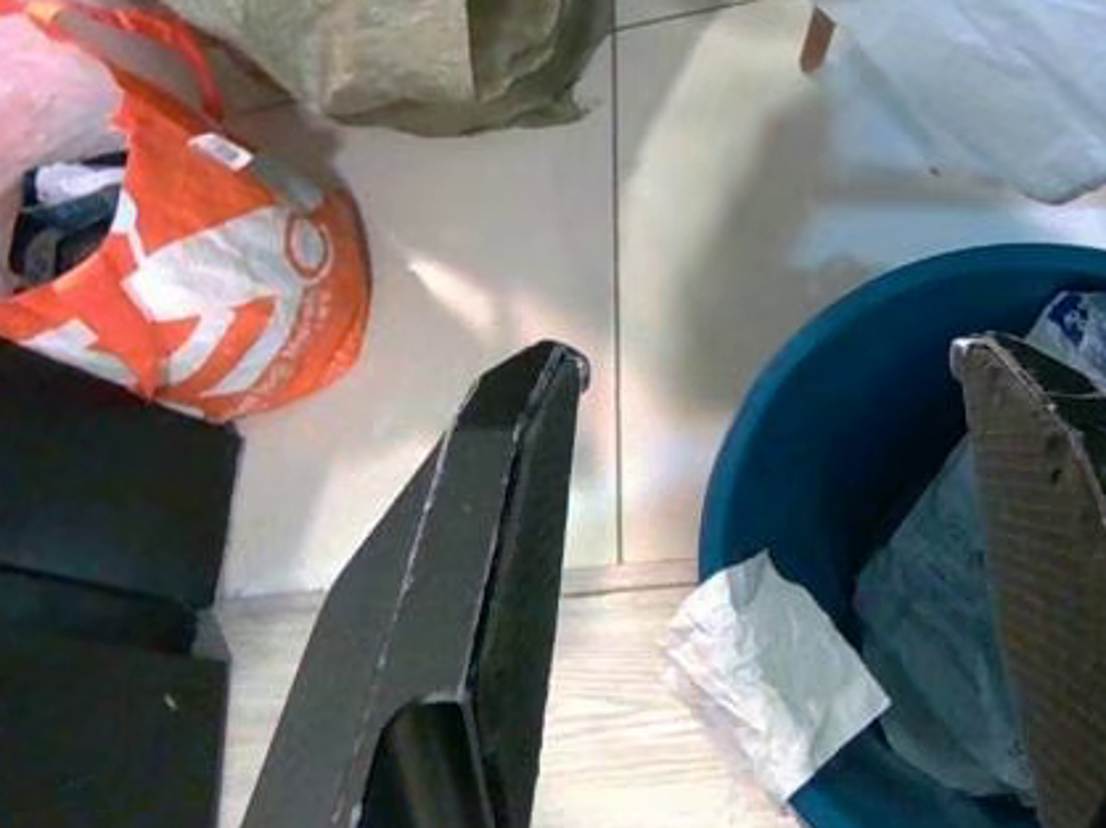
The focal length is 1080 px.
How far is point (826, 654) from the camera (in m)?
0.521
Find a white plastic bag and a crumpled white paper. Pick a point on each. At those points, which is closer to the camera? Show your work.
White plastic bag: at (1062, 22), depth ≈ 57.4 cm
Crumpled white paper: at (771, 673), depth ≈ 49.5 cm
Comparison: 49.5 < 57.4
Answer: crumpled white paper
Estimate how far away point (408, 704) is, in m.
0.065
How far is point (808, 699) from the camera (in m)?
0.498
